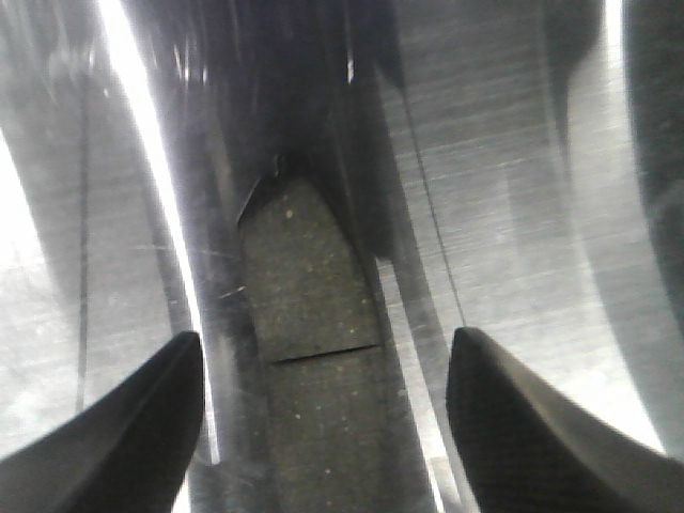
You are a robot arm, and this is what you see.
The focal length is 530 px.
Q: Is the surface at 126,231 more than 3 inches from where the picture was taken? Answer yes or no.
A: yes
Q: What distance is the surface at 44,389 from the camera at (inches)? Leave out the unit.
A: 6.3
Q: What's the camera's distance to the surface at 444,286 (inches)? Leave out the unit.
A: 6.3
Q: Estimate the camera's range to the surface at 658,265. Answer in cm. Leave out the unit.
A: 16.7
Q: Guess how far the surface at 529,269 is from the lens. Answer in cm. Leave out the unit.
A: 16.4
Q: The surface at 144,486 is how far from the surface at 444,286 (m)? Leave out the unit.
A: 0.104
